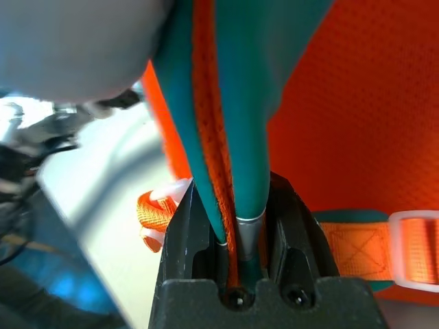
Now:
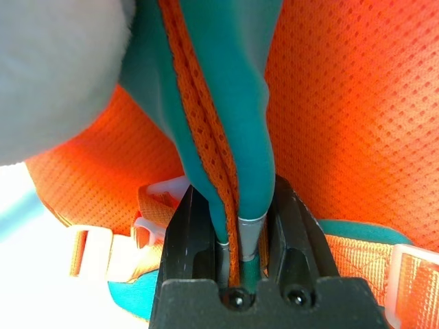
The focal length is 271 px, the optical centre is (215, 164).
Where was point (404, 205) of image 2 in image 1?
out of view
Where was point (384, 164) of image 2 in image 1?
out of view
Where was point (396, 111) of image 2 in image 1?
out of view
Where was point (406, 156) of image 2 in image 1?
out of view
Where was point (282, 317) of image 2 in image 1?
on the gripper
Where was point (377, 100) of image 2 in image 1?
out of view
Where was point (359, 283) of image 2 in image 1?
on the gripper
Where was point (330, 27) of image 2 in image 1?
out of view
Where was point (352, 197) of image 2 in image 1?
out of view
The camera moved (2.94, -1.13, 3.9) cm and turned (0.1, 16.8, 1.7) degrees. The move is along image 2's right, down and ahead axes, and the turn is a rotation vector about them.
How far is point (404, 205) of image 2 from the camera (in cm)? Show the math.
Same point in image 1: out of view, so can't triangulate
Depth ≈ 11.8 cm
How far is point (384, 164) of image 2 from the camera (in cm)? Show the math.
Same point in image 1: out of view, so can't triangulate
Depth ≈ 11.4 cm
